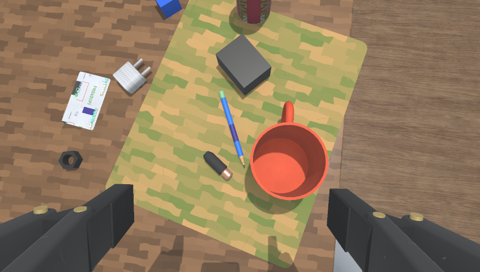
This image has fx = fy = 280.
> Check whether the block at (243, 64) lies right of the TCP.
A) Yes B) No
A) Yes
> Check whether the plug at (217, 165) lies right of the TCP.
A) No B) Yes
A) No
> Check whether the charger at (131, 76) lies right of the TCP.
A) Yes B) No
B) No
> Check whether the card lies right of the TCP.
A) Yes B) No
B) No
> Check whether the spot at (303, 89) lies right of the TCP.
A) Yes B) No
A) Yes
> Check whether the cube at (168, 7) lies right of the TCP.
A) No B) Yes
A) No
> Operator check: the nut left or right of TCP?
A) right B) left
B) left
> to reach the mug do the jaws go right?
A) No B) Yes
B) Yes
